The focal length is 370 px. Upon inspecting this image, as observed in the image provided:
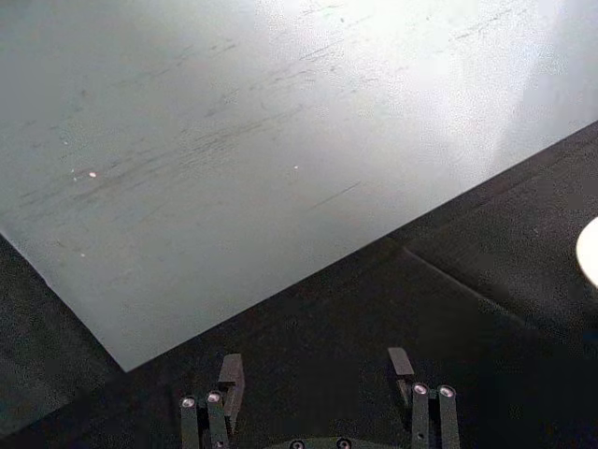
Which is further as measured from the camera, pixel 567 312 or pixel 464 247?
pixel 464 247

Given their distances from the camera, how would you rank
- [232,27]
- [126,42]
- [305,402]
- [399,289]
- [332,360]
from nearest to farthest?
[305,402] → [332,360] → [399,289] → [126,42] → [232,27]

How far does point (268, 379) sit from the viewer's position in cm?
32.3

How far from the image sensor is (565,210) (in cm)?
37.8

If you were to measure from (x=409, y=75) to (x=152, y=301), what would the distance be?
656mm

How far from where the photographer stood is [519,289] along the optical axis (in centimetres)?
31.6

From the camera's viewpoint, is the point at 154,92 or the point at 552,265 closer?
the point at 552,265

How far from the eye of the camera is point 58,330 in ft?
1.903

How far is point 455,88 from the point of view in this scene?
761mm

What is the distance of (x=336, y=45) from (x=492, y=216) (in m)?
0.422

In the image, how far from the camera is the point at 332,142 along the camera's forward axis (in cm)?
70.7

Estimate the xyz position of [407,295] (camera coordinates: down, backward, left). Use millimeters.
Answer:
(73, -353, -103)

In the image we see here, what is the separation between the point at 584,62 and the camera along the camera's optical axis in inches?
33.43

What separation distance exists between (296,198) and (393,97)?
0.904 feet

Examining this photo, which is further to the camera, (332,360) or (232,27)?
(232,27)

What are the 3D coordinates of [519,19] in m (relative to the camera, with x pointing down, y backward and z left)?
(-0.415, -0.759, -0.455)

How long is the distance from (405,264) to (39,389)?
0.570 meters

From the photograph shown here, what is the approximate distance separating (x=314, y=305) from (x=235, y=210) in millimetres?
344

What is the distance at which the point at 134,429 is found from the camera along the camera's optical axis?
32.7cm

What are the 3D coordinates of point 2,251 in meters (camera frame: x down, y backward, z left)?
(0.048, -0.540, 0.442)

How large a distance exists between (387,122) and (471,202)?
33.7 cm

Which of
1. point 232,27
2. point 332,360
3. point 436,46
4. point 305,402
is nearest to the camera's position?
point 305,402

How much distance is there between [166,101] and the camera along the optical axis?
23.41 inches
